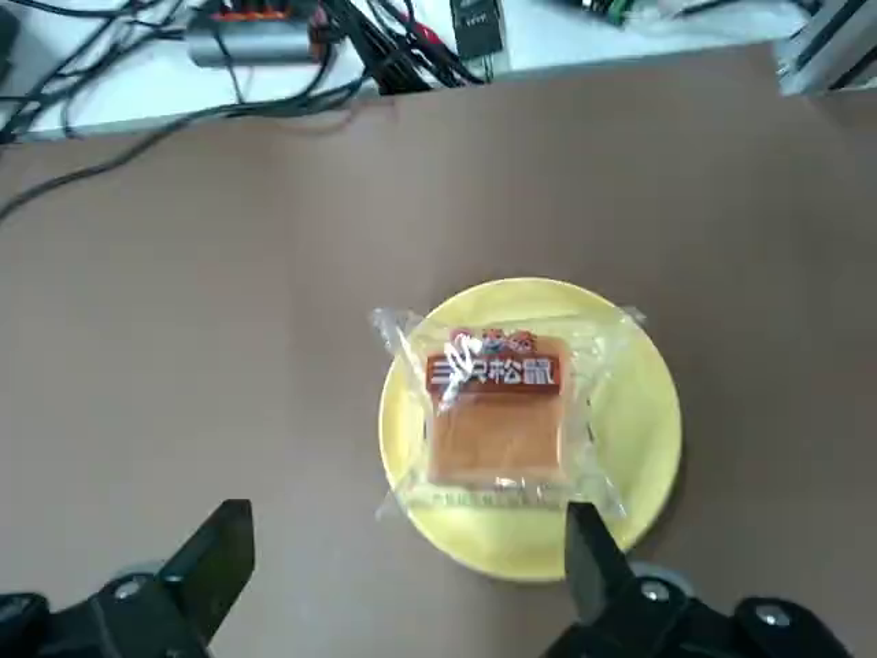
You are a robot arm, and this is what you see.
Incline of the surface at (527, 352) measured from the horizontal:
25°
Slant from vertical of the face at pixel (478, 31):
78°
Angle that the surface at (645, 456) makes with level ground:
26°
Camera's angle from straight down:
10°
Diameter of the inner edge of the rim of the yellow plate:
17.9 centimetres
